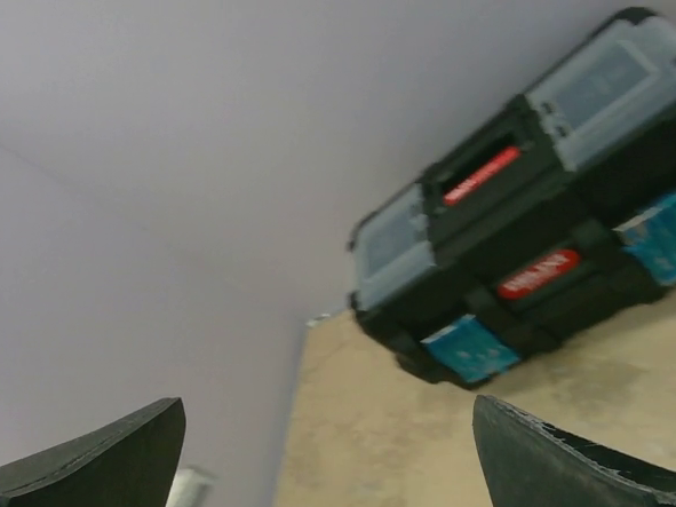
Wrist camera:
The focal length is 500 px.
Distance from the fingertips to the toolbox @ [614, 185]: 37.2 cm.
